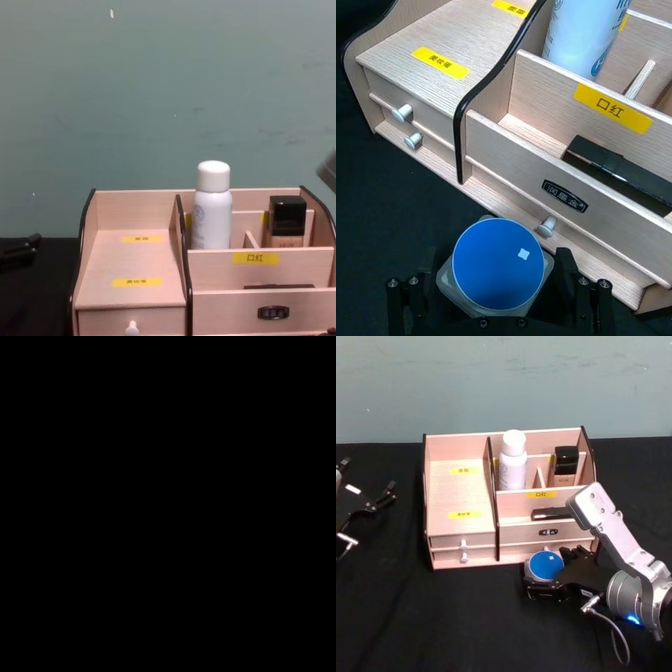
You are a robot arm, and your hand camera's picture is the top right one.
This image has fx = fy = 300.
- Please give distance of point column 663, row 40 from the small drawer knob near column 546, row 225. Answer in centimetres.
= 15.0
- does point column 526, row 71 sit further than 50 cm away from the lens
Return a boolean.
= false
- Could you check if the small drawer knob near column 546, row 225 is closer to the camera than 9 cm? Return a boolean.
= false
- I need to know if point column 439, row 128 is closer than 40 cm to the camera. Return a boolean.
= true
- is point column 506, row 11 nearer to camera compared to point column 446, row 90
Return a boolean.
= false
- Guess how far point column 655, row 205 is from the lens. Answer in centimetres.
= 19.7
